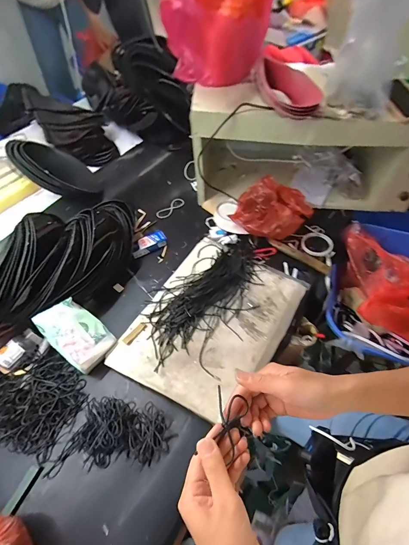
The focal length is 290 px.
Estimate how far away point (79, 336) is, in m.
0.57
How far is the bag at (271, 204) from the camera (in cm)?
82.6
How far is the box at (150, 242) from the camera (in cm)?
80.5
